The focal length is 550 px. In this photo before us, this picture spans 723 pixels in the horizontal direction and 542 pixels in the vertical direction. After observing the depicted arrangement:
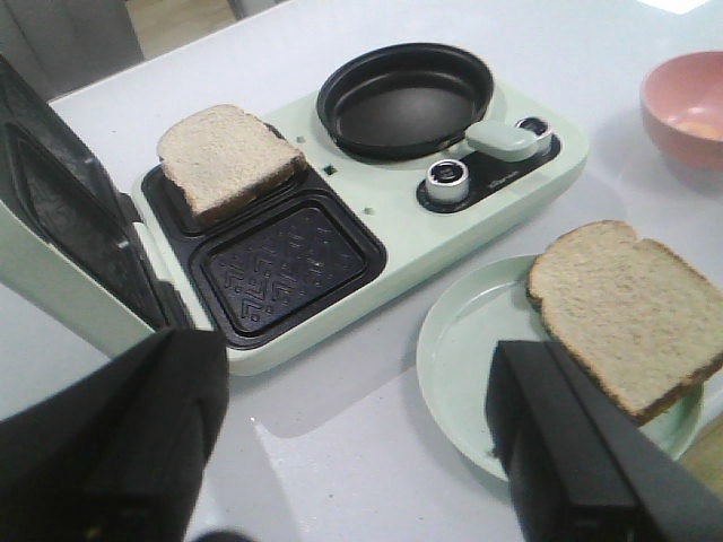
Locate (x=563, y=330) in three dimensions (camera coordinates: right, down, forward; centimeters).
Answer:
(14.5, 6.1, 40.1)

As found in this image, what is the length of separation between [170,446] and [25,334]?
0.504 meters

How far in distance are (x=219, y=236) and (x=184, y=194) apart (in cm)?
5.8

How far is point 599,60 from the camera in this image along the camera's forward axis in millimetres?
640

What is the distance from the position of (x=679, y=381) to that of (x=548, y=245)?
152mm

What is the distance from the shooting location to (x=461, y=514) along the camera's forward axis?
0.344 metres

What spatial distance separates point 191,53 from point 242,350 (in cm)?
58.4

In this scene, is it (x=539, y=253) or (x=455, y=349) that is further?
(x=539, y=253)

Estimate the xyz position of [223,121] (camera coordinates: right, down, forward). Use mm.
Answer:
(-135, -121, 538)

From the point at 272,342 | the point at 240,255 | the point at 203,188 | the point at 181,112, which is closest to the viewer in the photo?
the point at 272,342

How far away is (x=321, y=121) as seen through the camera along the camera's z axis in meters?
0.511

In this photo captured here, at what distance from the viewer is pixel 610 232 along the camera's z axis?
1.399 ft

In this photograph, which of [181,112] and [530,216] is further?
[181,112]

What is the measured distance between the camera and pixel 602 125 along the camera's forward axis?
0.565 m

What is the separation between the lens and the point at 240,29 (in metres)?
0.840

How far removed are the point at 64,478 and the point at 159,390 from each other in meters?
0.023

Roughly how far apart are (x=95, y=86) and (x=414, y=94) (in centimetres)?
49.3

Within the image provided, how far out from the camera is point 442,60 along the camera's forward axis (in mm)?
564

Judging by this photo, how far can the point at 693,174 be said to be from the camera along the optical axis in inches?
19.74

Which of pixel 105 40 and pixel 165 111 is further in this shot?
pixel 105 40

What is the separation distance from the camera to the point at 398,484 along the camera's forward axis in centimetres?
36.1

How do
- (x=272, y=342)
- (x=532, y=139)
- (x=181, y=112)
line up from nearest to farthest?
1. (x=272, y=342)
2. (x=532, y=139)
3. (x=181, y=112)

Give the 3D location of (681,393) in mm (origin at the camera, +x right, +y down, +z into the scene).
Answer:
(204, 94, 357)
